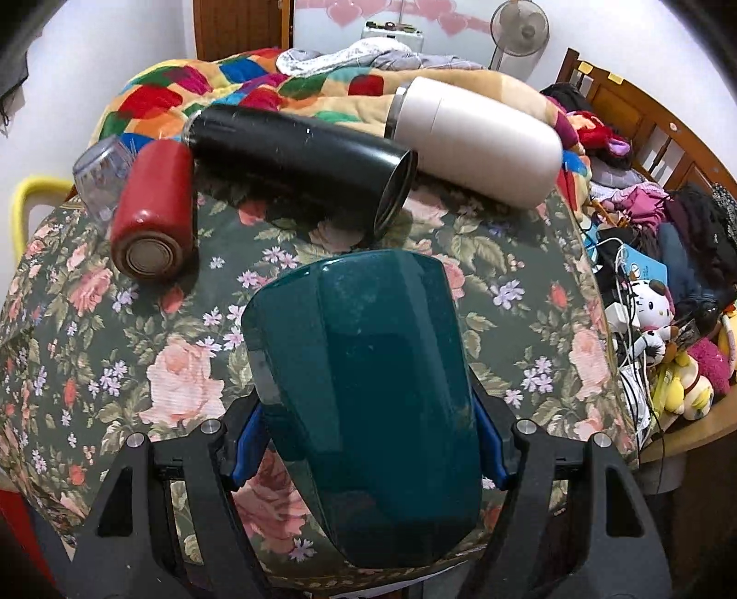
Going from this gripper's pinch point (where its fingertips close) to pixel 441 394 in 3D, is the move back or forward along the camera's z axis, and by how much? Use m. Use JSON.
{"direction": "back", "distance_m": 0.059}

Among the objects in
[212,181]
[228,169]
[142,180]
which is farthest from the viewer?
[212,181]

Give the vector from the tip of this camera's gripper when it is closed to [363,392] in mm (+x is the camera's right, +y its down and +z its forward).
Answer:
(-1, -11, -63)

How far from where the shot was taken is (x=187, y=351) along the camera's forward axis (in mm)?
140

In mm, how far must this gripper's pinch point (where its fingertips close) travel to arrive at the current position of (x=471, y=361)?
64

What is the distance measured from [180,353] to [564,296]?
271mm

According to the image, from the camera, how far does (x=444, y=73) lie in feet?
1.544

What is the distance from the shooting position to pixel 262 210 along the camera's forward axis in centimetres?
19.7

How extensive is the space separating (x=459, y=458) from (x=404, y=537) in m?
0.033

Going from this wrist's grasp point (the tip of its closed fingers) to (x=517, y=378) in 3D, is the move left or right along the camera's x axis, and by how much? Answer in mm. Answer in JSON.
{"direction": "right", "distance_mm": 90}

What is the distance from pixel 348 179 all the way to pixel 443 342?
0.369 feet

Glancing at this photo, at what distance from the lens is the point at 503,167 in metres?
0.180

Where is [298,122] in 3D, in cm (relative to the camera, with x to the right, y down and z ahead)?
(-4.7, -11.7, 16.0)

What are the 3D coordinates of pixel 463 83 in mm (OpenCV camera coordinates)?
(202, -459, 456)

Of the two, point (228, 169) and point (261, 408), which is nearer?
point (261, 408)

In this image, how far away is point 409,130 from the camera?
0.182 metres

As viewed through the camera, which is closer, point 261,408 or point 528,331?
point 261,408

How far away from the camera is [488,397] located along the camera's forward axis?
0.090 metres

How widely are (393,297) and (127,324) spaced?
0.620ft

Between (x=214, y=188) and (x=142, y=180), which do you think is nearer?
(x=142, y=180)

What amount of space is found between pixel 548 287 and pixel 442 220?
0.099 m

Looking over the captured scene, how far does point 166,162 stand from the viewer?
147mm

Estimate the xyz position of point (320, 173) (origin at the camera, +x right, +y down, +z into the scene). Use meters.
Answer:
(-0.029, -0.072, 0.154)

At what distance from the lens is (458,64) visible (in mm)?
506

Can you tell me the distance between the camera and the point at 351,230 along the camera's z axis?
0.193m

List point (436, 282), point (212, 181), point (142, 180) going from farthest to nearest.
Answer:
point (212, 181) → point (142, 180) → point (436, 282)
